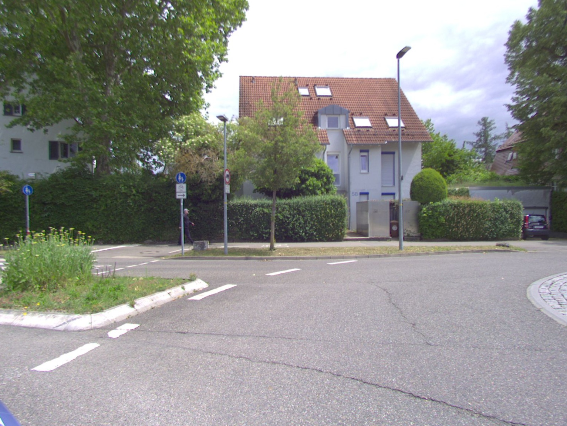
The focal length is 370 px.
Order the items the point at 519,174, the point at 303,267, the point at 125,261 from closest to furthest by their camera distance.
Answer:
1. the point at 303,267
2. the point at 125,261
3. the point at 519,174

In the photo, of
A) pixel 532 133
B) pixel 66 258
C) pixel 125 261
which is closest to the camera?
pixel 66 258

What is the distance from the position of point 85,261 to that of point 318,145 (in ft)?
29.0

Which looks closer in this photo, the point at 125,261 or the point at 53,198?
the point at 125,261

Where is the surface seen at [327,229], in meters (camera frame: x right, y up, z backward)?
(2.29, -0.82, -19.26)

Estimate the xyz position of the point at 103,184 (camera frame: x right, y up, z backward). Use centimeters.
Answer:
(-892, 137, -1821)

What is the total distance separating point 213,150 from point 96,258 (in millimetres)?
11311

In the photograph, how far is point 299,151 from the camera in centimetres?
1353

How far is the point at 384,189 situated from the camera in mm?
25105

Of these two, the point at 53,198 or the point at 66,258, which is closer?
the point at 66,258

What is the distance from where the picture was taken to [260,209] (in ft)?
61.8

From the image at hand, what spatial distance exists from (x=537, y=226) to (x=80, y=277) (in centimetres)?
2297

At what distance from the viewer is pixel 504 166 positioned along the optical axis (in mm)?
35961

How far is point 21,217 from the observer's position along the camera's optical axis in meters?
17.9

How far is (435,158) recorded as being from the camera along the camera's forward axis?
40.0 meters

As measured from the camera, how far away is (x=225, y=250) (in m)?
15.9

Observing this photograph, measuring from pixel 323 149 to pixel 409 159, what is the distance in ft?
43.6

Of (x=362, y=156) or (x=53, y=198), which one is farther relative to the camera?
(x=362, y=156)

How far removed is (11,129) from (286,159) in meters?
18.8

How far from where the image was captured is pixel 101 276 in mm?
9971

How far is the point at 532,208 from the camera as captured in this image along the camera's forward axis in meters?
26.1

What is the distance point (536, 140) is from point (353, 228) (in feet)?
42.3

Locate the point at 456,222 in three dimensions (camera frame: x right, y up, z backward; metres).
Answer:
(9.19, -0.47, -19.76)
